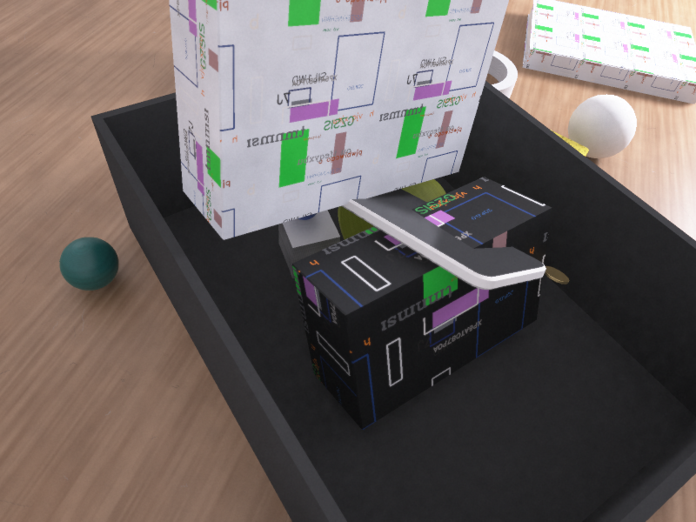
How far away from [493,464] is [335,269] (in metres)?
0.178

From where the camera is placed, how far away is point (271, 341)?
420 mm

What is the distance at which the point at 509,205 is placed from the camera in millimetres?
375

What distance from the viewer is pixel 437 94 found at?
1.188ft

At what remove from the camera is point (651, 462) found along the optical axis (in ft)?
1.216

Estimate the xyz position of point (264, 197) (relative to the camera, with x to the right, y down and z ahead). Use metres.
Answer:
(-0.050, -0.038, 0.324)

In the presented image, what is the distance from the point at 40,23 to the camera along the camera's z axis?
2.226 feet

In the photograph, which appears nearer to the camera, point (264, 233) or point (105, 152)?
point (105, 152)

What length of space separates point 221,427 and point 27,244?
9.60 inches

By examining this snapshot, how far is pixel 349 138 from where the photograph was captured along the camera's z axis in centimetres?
33.7

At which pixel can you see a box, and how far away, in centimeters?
(412, 304), 33.0 centimeters

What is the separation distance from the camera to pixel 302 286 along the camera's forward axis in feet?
1.131

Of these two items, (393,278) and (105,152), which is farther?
(105,152)

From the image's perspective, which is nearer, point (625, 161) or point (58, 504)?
point (58, 504)

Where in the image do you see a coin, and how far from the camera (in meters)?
[556,275], 0.389 meters

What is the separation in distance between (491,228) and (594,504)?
0.199 metres

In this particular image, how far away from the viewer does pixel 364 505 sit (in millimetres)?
350

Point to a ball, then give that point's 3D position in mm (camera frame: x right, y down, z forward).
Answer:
(603,125), at (260, -138, 549)

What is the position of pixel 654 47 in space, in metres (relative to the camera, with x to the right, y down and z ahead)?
(0.405, -0.282, 0.712)

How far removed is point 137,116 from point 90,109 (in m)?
0.222
